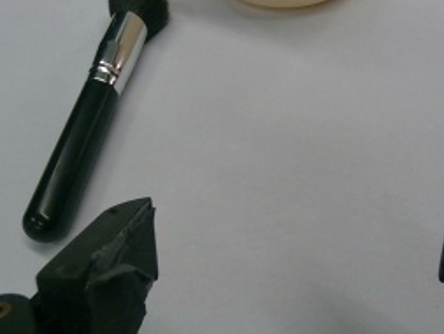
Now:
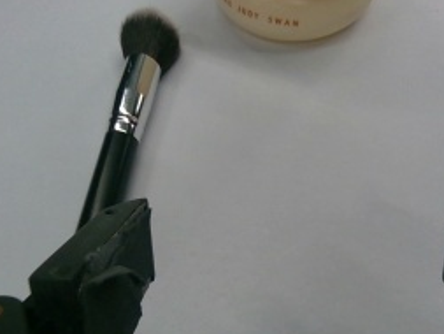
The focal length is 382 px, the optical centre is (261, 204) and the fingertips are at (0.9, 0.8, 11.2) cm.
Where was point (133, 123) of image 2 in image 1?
[114, 75]
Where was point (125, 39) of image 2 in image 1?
out of view
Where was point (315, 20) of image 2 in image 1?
out of view
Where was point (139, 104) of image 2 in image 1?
[121, 59]
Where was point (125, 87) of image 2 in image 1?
[108, 39]
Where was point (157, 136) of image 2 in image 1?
[138, 93]
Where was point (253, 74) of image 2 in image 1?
[242, 39]
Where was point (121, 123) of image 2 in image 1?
[101, 73]
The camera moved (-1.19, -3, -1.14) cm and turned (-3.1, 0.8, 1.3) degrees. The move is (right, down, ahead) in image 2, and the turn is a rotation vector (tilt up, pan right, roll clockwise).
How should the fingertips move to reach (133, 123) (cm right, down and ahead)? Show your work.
Same point in image 1: (114, 75)
Lens distortion: small
With the camera's turn undone = (114, 75) rotated by (3.1, -0.8, -1.3) degrees = (102, 54)
Shift in y = 54 - 123 = -69 px
Pixels from centre = 54 - 204 = -150 px
Depth = (focal length · move down - pixels from centre · move ahead) / shift = (382 · (-3) - (-150) · (-1.14)) / (-69) = (-1146 - 171) / (-69) = -1317 / (-69) = 19.1 cm
Right of the camera = (x - centre x) · depth / focal length = (133 - 261) · 19.1 / 382 = -6.4 cm
Down from the camera = (y - centre y) · depth / focal length = (123 - 204) · 19.1 / 382 = -4.1 cm
Offset = (right, down, depth) - fingertips = (-6.4, -4.1, 19.1) - (0.9, 0.8, 11.2) = (-7.3, -4.9, 7.9) cm
Would the fingertips close on that exact spot? no
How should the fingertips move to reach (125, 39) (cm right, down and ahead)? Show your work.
Same point in image 1: out of view, so can't triangulate
Depth ≈ 21.3 cm
Right of the camera ≈ -7.7 cm
Down from the camera ≈ -9.3 cm
Offset = (right, down, depth) - fingertips = (-7.7, -9.3, 21.3) - (0.9, 0.8, 11.2) = (-8.6, -10.1, 10.1) cm
Would the fingertips close on that exact spot? no
